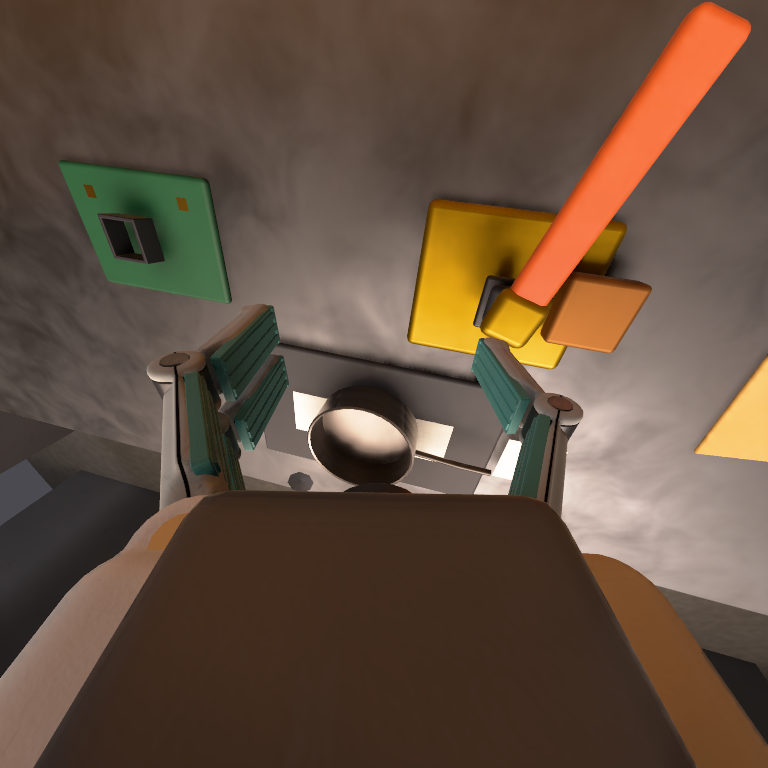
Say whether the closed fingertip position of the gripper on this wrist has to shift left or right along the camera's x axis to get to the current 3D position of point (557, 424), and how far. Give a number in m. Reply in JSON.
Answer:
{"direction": "right", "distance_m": 0.057}

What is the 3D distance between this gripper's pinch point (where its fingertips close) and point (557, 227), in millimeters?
107

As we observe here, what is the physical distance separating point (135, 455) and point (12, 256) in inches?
86.47

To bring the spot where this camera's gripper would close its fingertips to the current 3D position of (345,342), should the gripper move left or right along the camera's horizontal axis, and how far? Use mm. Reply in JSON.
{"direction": "left", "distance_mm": 35}

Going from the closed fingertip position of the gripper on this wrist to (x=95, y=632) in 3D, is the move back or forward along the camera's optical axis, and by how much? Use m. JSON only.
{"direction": "back", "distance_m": 0.101}

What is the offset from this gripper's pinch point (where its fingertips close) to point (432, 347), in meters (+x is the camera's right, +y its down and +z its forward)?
(0.047, -0.022, 0.121)

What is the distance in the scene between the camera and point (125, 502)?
2052mm

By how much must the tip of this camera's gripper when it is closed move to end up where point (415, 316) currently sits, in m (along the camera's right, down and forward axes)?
(0.029, -0.046, 0.101)

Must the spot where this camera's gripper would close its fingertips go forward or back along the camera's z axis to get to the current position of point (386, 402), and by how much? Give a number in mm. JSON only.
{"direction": "forward", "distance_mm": 129}

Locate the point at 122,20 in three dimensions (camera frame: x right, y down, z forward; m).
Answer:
(-0.171, -0.237, 0.181)

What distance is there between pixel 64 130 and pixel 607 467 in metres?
0.57

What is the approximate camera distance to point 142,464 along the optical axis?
197.5cm

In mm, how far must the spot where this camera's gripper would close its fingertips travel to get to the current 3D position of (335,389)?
165

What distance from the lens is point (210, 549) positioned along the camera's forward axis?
0.75 inches

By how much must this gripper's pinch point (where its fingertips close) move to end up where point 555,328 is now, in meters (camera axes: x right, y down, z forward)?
(0.123, -0.028, 0.062)

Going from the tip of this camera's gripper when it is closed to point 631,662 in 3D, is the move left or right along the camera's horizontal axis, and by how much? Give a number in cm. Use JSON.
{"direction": "right", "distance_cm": 1.6}

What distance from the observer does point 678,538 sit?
1.013 feet

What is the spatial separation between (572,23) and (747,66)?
89 millimetres

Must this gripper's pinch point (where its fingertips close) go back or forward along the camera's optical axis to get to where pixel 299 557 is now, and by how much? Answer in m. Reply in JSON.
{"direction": "back", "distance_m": 0.114}

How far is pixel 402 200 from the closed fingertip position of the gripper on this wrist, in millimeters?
139
